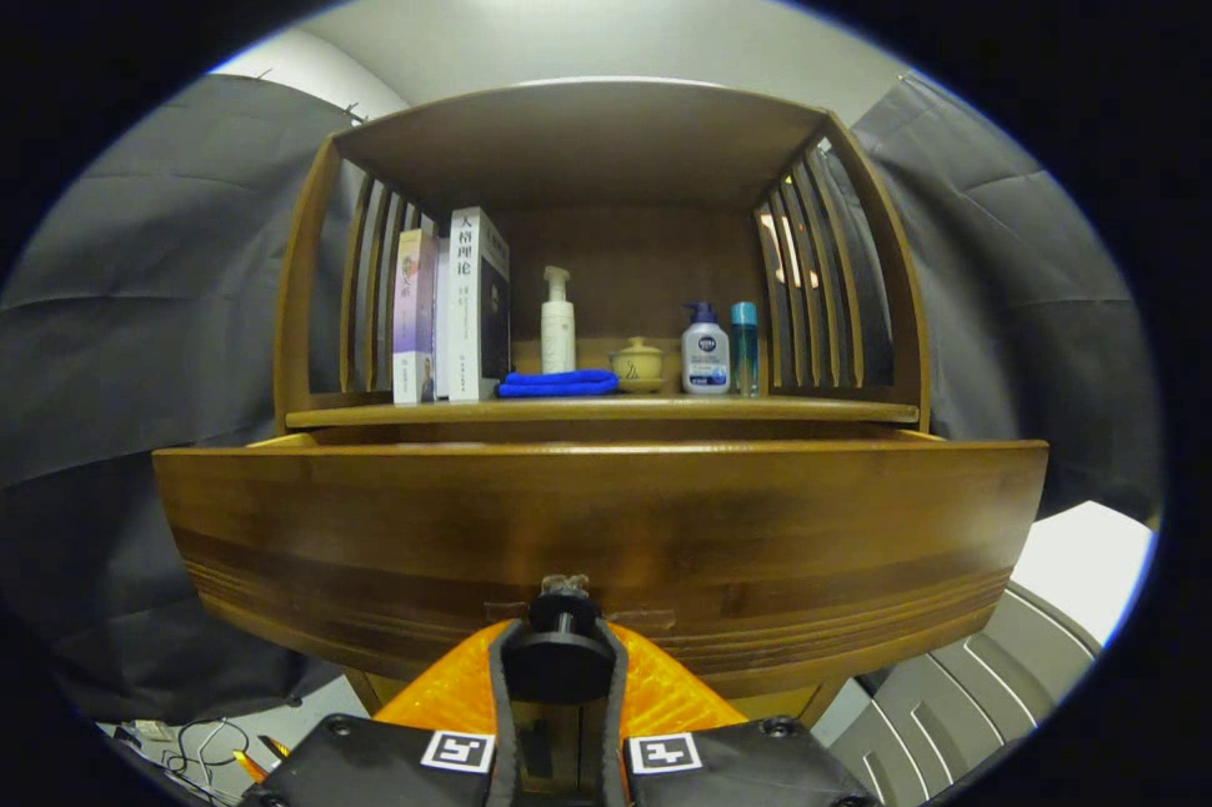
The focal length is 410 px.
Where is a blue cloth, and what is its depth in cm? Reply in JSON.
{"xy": [585, 381], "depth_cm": 45.9}
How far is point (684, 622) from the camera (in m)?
0.16
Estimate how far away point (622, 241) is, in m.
0.56
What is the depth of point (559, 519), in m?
0.15
